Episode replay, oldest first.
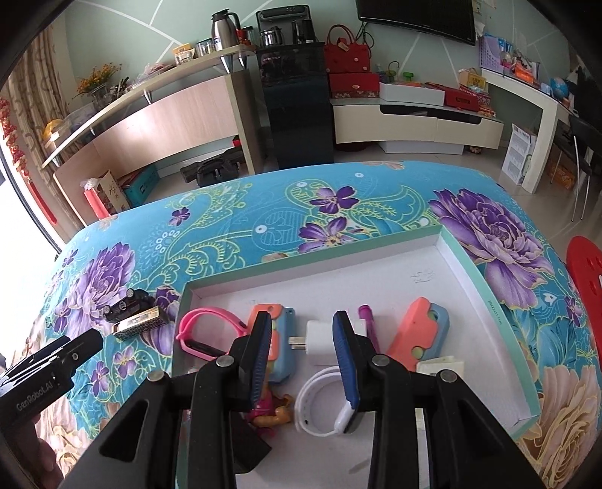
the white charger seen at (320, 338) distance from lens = 15.2 centimetres
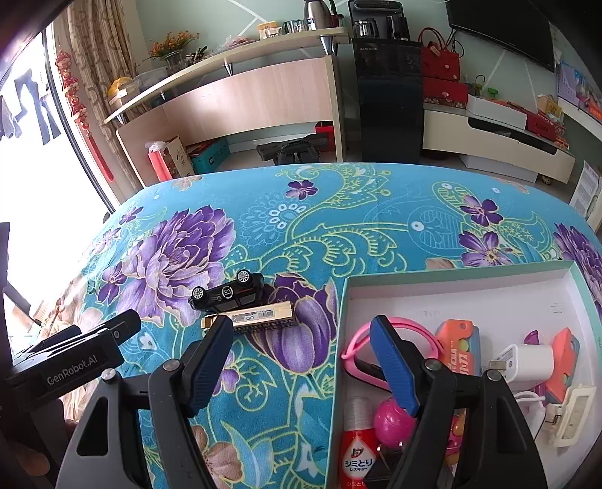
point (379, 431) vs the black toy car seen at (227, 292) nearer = point (379, 431)
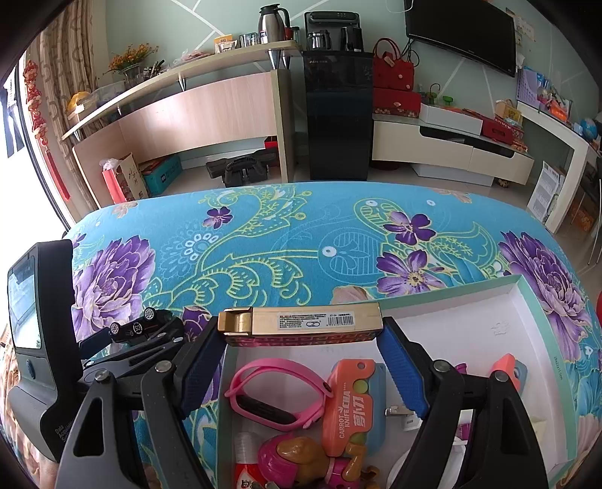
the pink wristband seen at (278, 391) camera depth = 15.1 centimetres
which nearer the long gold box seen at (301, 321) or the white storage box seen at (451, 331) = the long gold box
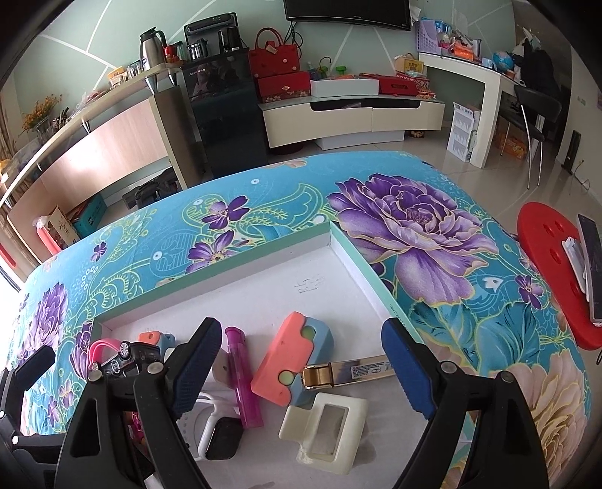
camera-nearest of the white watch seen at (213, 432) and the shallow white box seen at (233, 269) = the white watch
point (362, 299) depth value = 19.5 centimetres
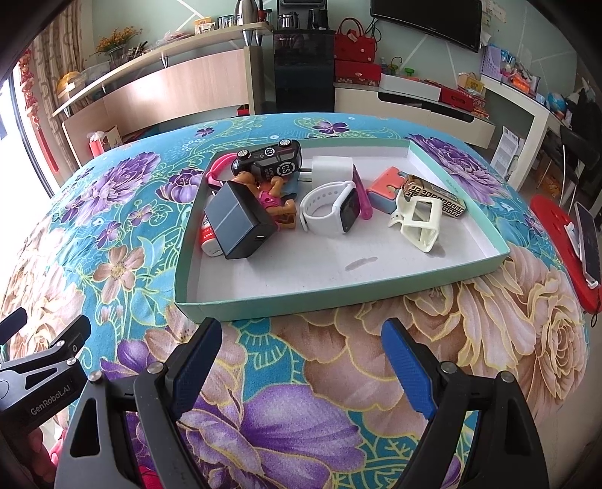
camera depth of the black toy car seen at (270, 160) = 20.7 centimetres
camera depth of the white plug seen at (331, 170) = 21.5 centimetres
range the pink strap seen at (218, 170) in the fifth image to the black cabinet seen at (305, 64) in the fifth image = 114.6 centimetres
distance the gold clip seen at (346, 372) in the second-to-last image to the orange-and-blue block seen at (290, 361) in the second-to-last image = 4.1 centimetres
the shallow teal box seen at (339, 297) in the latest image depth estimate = 15.2 centimetres
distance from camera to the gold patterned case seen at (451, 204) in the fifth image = 20.8 centimetres
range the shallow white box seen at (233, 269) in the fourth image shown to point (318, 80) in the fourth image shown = 127.5 centimetres
